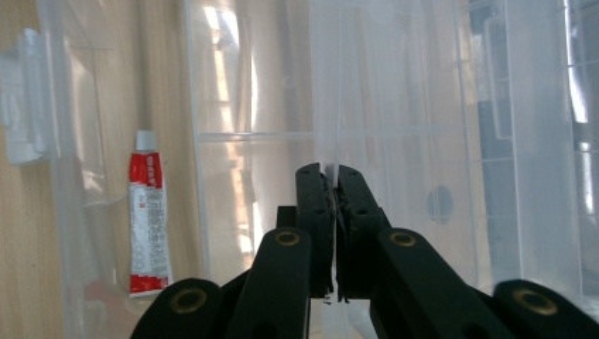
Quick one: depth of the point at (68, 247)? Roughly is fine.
24cm
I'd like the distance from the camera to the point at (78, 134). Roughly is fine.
24cm
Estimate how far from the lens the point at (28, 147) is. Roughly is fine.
18cm
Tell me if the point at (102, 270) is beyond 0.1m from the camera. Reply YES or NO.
YES
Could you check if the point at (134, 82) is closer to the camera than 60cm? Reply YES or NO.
YES
